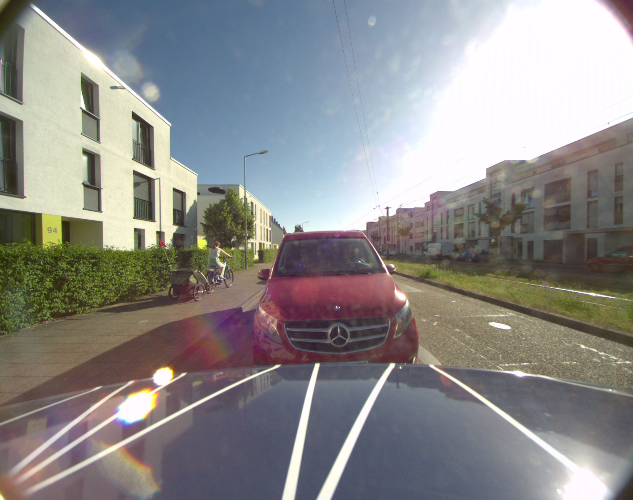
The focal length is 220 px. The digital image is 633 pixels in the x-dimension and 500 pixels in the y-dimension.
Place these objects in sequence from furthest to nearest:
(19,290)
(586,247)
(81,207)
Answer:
(586,247) → (81,207) → (19,290)

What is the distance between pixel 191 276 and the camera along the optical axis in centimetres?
610

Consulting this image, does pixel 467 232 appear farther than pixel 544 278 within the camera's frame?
Yes

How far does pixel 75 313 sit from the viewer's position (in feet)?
16.2

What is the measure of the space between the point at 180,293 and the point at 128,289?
161 cm

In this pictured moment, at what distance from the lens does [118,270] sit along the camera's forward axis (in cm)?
583

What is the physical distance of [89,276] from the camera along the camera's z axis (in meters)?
5.09

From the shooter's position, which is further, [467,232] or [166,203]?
[467,232]

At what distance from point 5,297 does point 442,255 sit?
35.2 m

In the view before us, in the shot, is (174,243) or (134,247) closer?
(134,247)

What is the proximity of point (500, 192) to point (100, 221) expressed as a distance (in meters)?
42.8

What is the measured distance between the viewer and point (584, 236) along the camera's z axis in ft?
68.6

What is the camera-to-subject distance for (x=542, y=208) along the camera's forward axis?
81.1 feet

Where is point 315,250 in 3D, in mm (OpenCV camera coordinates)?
(-37, -39, 3632)

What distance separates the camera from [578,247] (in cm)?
1970

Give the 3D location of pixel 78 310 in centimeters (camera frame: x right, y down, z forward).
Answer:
(-532, 128, 494)

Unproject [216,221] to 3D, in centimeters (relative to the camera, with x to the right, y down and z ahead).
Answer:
(-732, -222, 1614)

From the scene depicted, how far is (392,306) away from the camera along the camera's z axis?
247 centimetres

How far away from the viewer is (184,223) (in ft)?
49.8

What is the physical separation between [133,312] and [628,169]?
3328 centimetres

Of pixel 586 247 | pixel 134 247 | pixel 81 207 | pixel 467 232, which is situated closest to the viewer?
pixel 81 207

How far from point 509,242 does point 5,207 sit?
3766 centimetres

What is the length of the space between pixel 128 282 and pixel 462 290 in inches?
399
